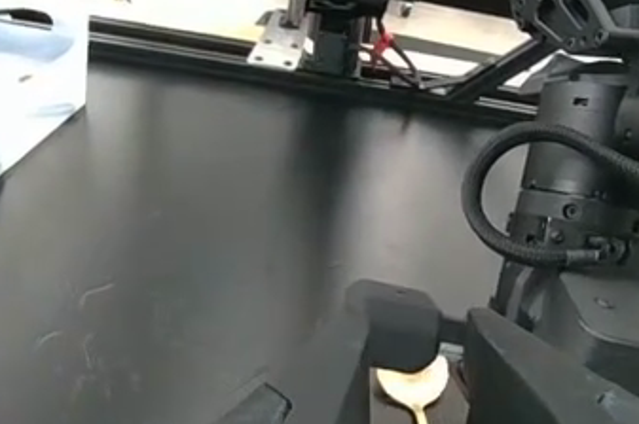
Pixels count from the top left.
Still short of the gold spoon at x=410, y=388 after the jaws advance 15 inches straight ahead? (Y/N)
N.
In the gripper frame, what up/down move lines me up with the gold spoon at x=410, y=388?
5.5 inches down.
